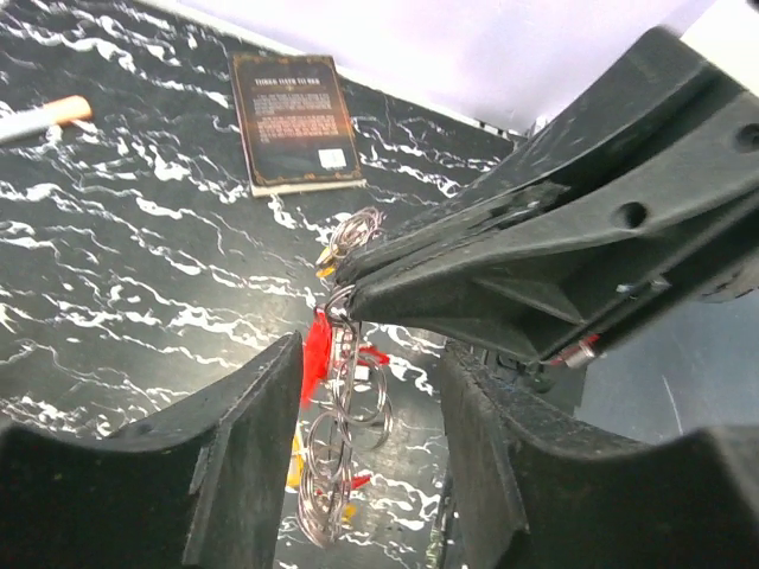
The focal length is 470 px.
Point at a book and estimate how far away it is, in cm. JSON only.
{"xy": [297, 129], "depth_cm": 59.6}
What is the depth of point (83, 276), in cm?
49.2
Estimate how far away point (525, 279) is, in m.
0.149
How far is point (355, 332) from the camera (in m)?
0.154
